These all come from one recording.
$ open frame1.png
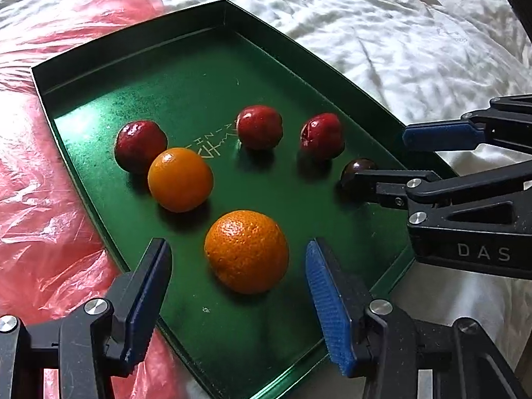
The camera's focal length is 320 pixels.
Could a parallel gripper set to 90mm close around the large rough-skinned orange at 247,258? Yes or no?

Yes.

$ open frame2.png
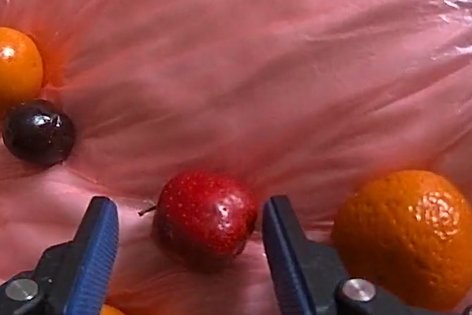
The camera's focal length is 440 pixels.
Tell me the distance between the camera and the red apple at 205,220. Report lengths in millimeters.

114

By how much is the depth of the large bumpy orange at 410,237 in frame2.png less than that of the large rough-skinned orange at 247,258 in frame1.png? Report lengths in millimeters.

50

